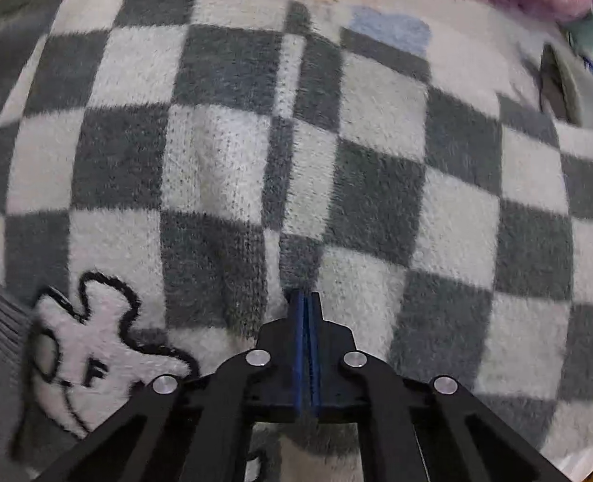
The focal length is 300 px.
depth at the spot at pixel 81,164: 99 mm
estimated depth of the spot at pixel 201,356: 104 mm
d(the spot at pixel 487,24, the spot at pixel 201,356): 339 mm
